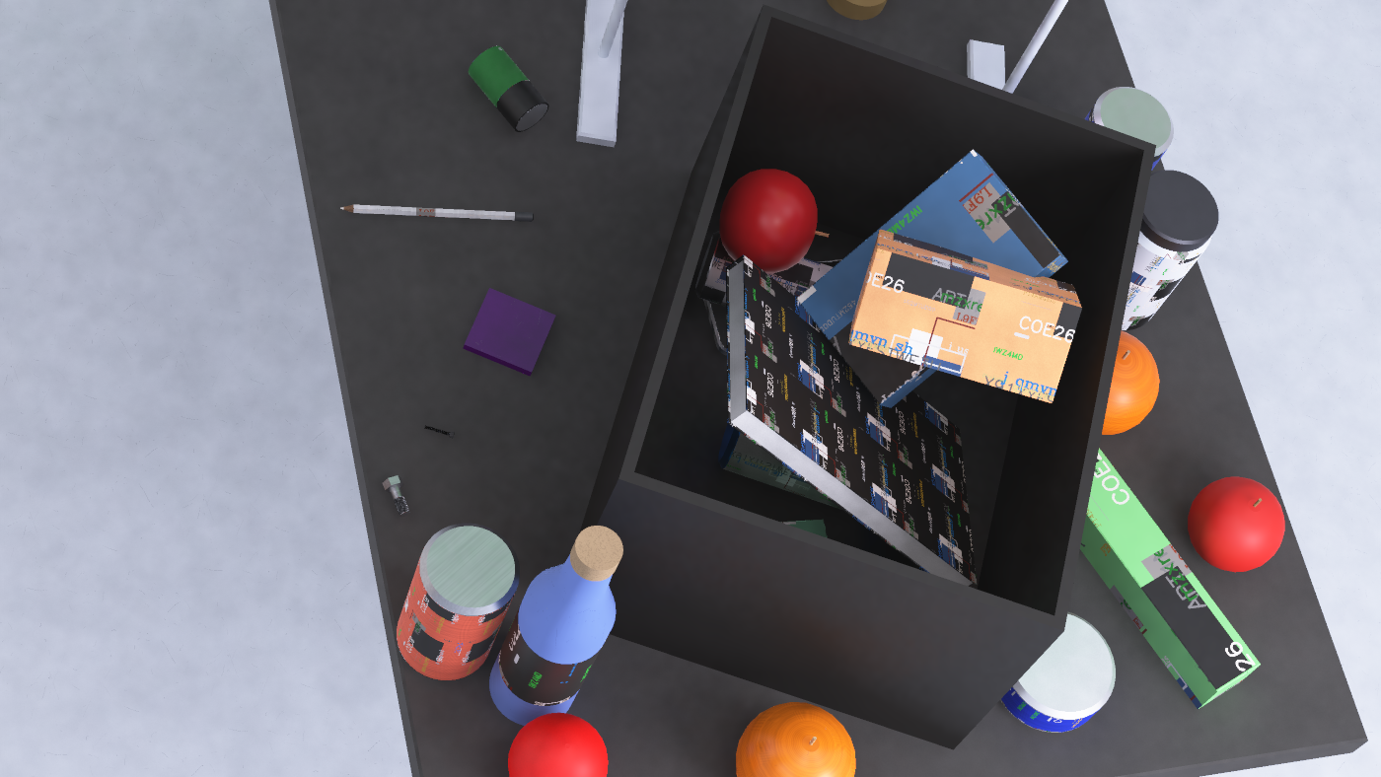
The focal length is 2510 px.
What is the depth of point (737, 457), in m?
1.804
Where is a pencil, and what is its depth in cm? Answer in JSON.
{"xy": [440, 212], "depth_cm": 189.0}
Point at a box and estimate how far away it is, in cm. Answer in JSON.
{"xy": [1161, 592], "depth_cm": 184.5}
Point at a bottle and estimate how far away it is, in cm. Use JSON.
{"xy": [558, 630], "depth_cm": 159.2}
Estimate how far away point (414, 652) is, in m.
1.695
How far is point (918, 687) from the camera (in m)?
1.718
